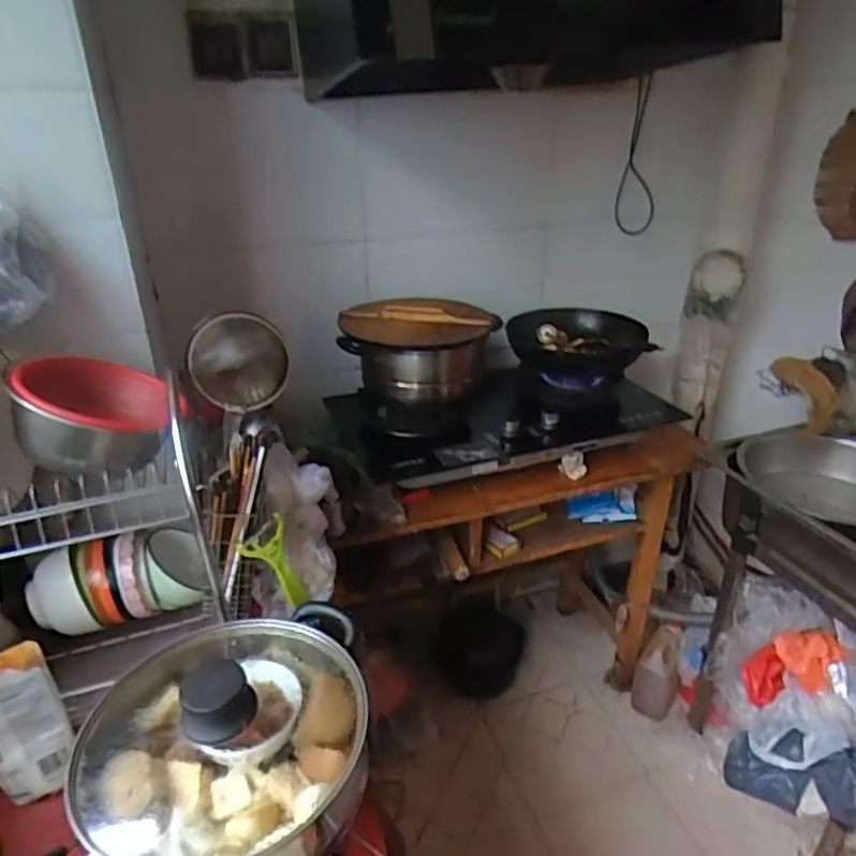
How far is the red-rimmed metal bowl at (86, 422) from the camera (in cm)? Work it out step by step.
Endpoints: (11, 415), (170, 415)
True size ~ 18.8 cm
Size in the image = 170 - 11 = 159 px
Focal length ~ 650 px
Depth = focal length * true size / size in the image = 650 * 18.8 / 159 = 76.9 cm
